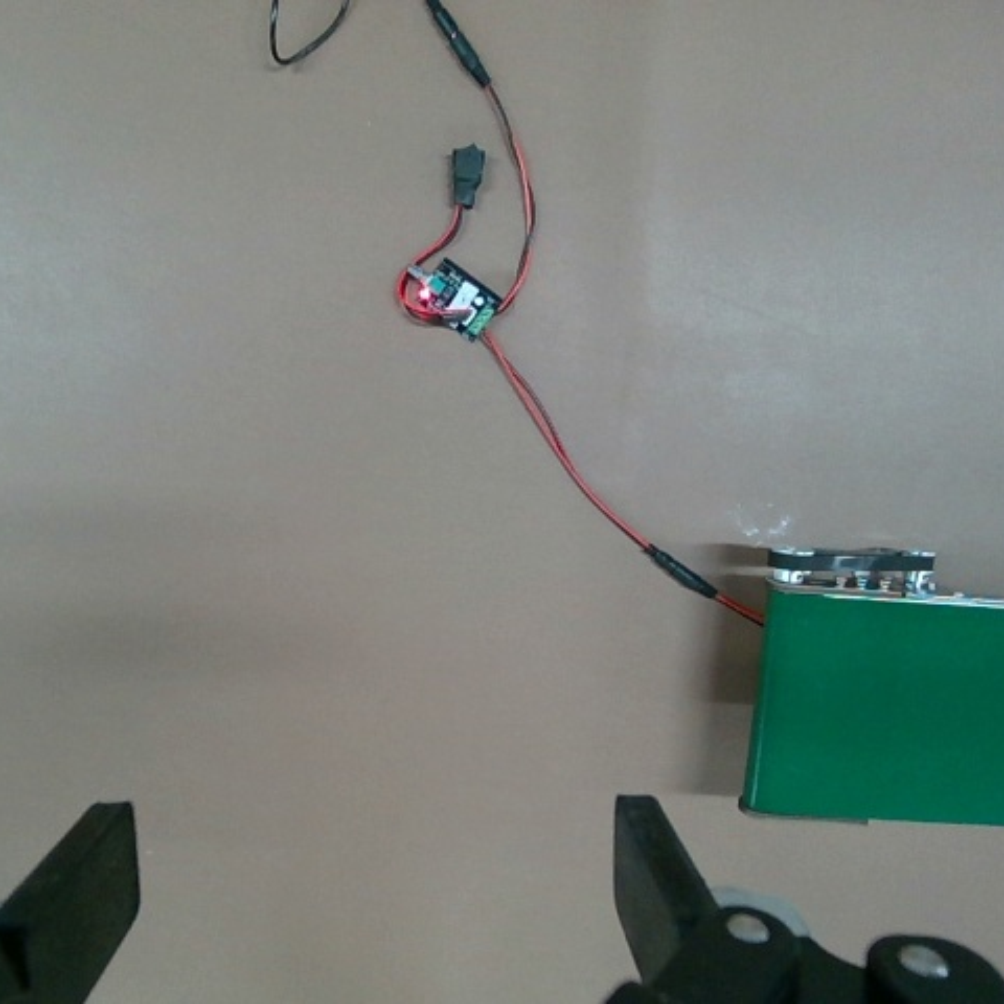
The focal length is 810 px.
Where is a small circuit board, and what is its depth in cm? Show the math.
Position in the image: (469, 304)
Edges: (427, 276), (488, 323)
Span in the image = √((488 - 427)² + (323 - 276)²) = 77 px
Physical span ≈ 5.2 cm
Distance = focal length · physical span / span in the image = 810 · 5.2 / 77 = 54.7 cm
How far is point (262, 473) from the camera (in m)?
0.568
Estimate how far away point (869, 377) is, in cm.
56.3
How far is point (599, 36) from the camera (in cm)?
53.3
